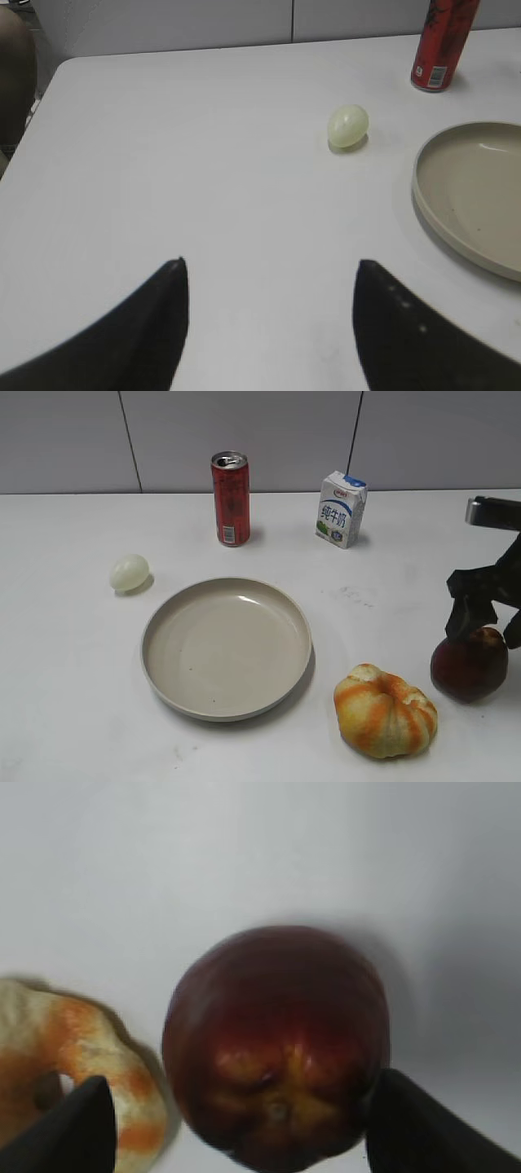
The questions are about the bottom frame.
Where along the depth axis is the apple at (276, 1048), counting from the camera? roughly 12.0 centimetres
does the gripper's pointing line pass within 3.1 centimetres of the apple at (276, 1048) yes
